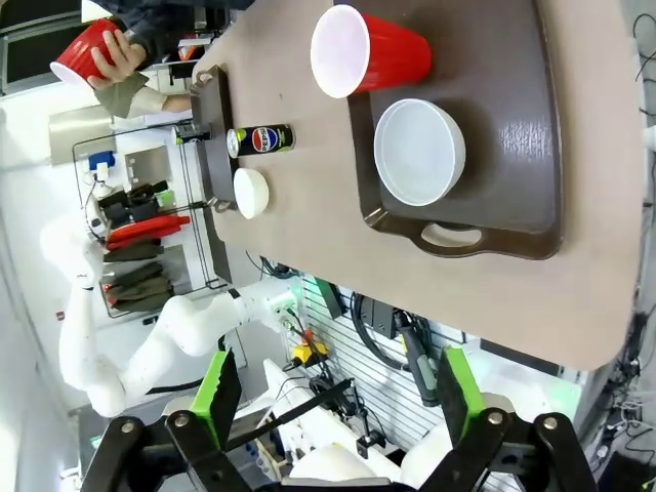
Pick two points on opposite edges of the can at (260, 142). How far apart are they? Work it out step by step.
Physical span ≈ 4.6 cm
Edges: (259, 127), (262, 153)
Span in the image = √((262 - 259)² + (153 - 127)²) = 26 px
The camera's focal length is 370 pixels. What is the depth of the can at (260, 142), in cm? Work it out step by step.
Distance = focal length · physical span / span in the image = 370 · 4.6 / 26 = 65.5 cm
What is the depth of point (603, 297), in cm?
28.7
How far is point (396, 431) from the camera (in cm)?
91.7
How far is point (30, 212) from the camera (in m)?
3.112
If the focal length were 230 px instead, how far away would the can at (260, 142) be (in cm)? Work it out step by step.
Distance = focal length · physical span / span in the image = 230 · 4.6 / 26 = 40.7 cm
